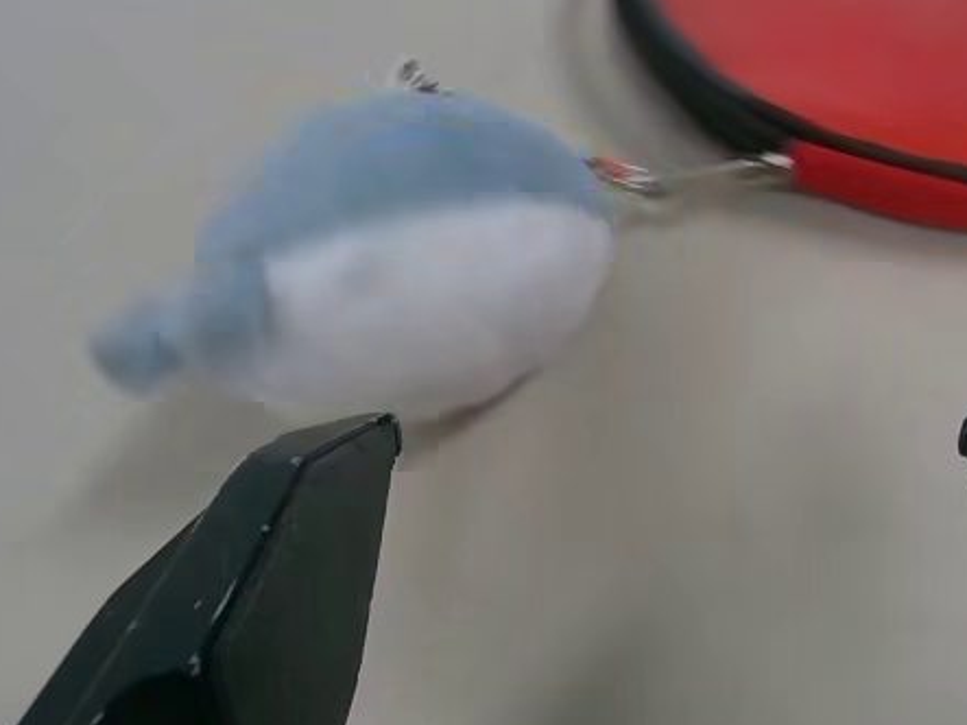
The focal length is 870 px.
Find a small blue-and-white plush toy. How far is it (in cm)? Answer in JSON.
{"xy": [396, 258], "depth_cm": 14.7}
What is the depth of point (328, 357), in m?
0.145
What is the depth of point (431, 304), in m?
0.152
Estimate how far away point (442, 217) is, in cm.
15.2
